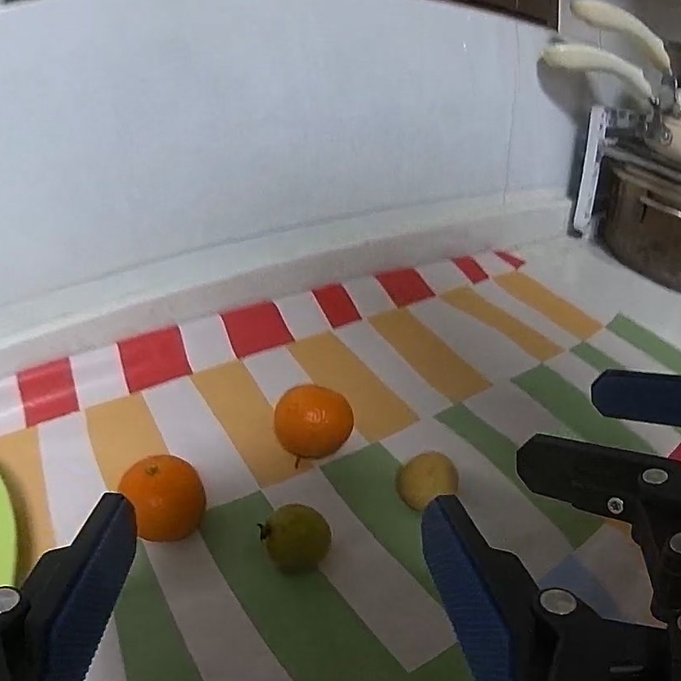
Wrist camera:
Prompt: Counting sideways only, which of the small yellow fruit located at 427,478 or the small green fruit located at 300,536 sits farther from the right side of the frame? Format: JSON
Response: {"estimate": "the small green fruit"}

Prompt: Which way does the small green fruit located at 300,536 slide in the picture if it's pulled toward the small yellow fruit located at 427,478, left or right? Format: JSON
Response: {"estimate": "right"}

